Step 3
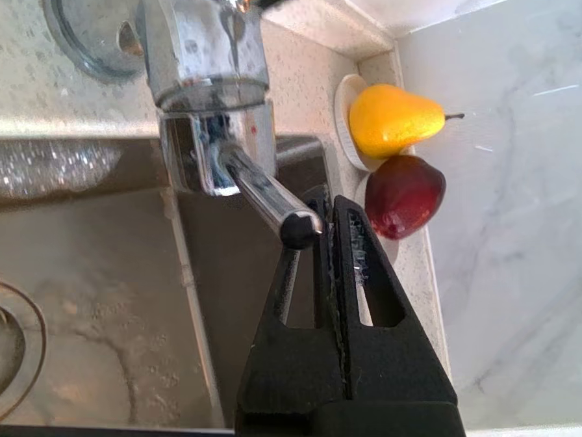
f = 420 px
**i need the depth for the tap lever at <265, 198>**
Roughly 123 millimeters

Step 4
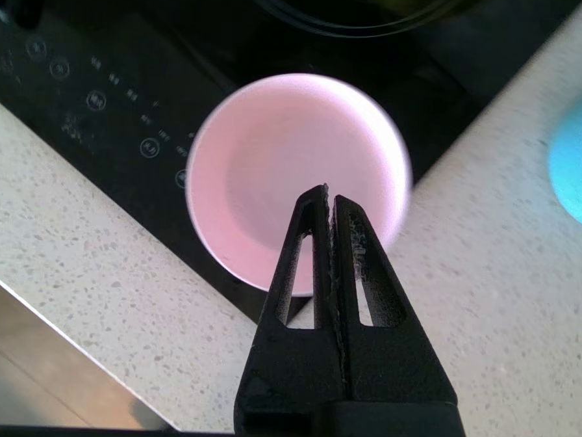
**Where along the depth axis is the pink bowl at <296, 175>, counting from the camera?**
Roughly 275 millimeters

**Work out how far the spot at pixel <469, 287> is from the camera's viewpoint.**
Roughly 286 millimeters

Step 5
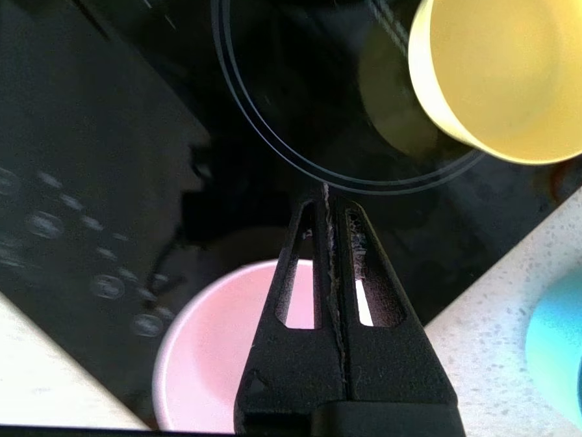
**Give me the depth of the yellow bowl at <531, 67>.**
Roughly 237 millimeters

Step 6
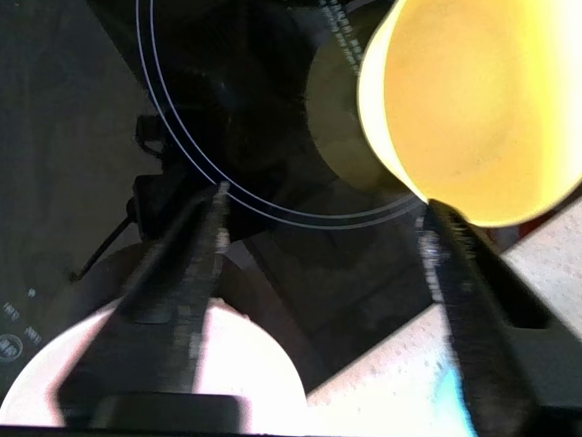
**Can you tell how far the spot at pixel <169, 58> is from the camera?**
Roughly 181 millimeters

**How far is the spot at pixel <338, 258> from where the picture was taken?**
Roughly 222 millimeters

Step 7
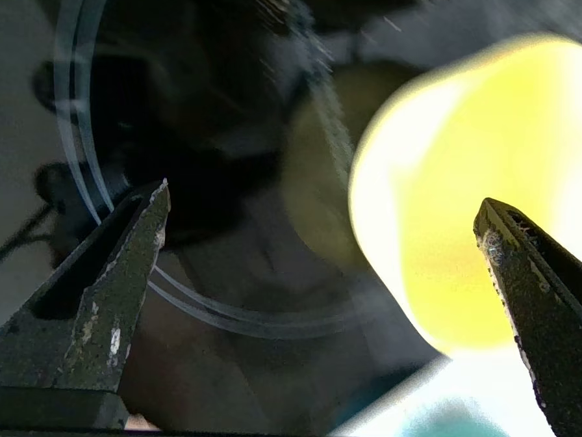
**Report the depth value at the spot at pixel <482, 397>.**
Roughly 260 millimeters

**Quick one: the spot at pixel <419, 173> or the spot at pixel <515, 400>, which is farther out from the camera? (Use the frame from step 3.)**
The spot at pixel <515, 400>

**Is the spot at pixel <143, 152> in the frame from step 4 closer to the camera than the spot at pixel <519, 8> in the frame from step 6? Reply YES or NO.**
NO

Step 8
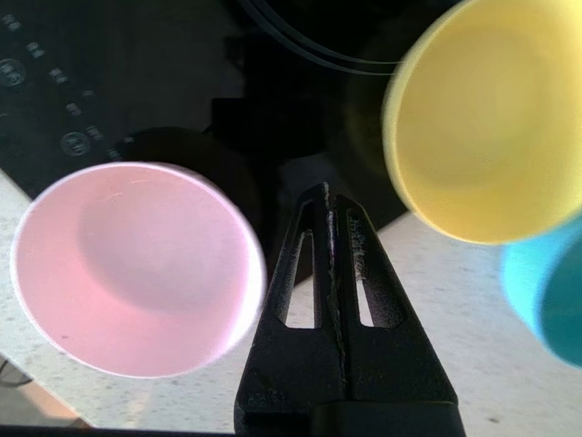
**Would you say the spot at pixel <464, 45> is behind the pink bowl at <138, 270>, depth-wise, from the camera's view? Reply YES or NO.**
NO

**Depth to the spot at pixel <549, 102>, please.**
Roughly 221 millimeters

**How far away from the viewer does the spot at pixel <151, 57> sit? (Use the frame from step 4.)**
Roughly 269 millimeters

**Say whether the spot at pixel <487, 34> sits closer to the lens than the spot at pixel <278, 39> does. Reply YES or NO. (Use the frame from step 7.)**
NO

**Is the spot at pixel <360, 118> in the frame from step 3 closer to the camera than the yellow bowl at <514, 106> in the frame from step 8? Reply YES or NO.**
NO

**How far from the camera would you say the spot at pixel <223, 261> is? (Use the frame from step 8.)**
Roughly 262 millimeters

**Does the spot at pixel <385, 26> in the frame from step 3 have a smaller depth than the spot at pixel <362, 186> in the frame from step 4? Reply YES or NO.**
NO

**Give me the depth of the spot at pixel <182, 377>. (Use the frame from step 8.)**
Roughly 298 millimeters

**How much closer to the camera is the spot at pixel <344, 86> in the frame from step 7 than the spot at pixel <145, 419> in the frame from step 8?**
141 millimeters

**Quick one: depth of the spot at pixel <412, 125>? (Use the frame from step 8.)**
Roughly 230 millimeters

